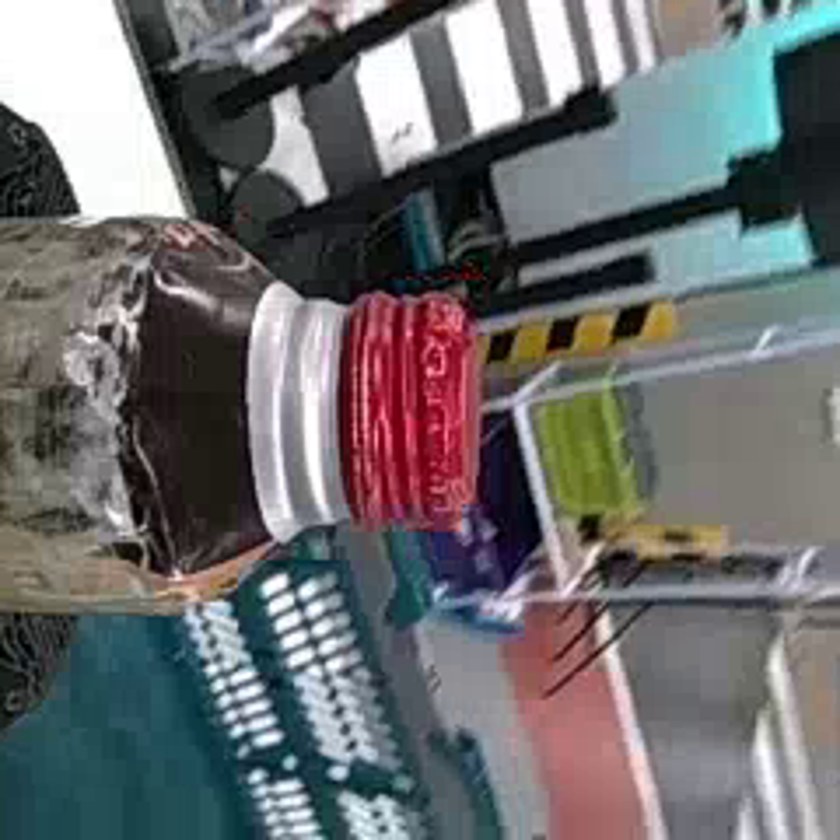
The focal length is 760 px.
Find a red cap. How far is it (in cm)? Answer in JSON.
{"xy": [411, 393], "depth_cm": 12.5}
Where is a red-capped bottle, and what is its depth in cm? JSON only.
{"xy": [57, 411], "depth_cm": 11.4}
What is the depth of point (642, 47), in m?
5.238
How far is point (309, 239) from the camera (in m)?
2.004
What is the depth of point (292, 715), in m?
0.539
